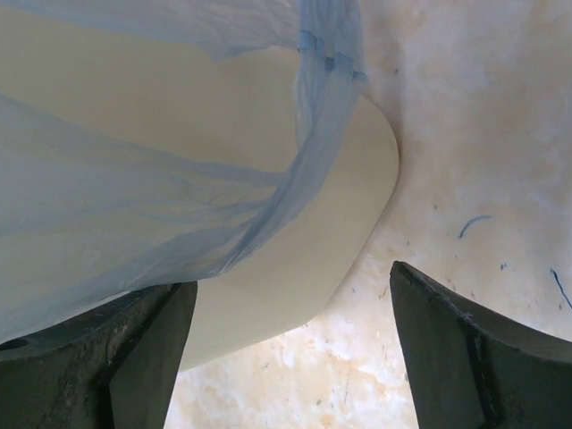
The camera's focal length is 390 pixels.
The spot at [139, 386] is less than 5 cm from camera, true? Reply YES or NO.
NO

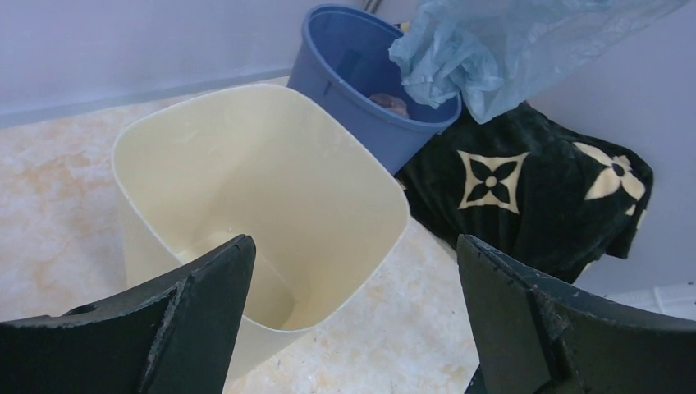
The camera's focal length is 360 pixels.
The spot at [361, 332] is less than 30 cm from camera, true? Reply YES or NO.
NO

